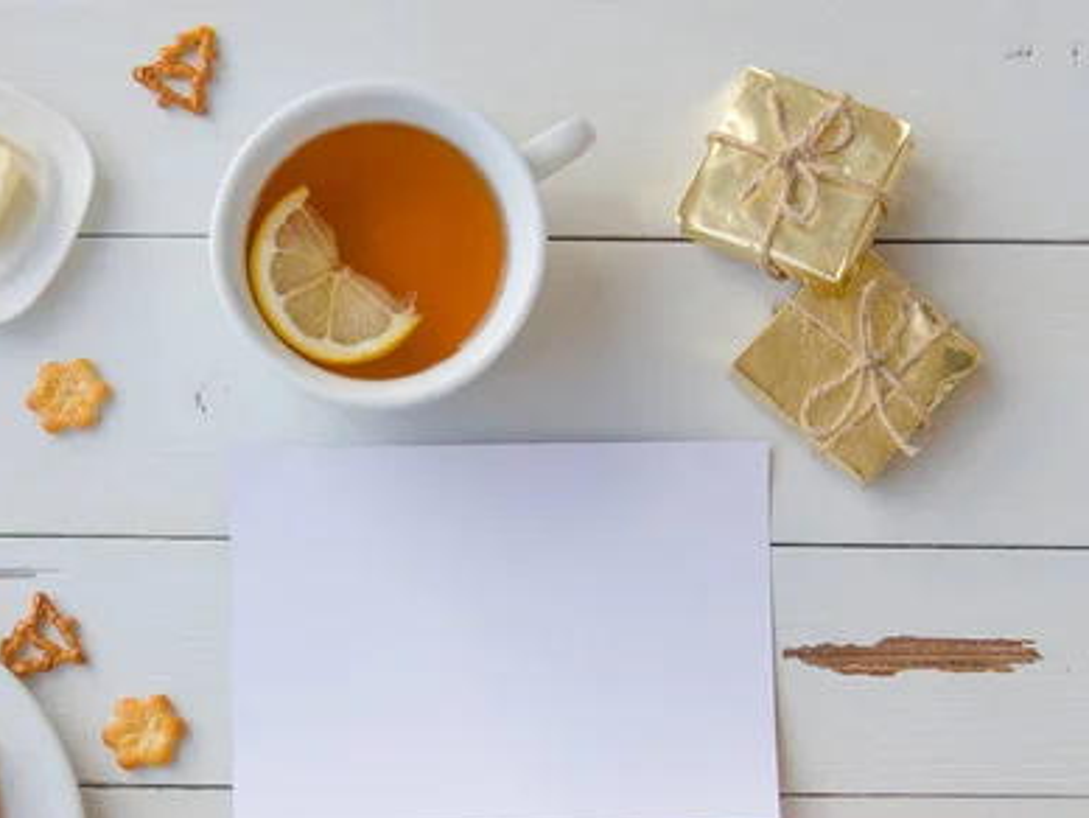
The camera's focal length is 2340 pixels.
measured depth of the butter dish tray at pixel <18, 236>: 34 inches.
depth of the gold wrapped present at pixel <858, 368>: 34 inches.
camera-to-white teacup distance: 32 inches.
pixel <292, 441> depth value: 35 inches.
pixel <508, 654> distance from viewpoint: 35 inches.
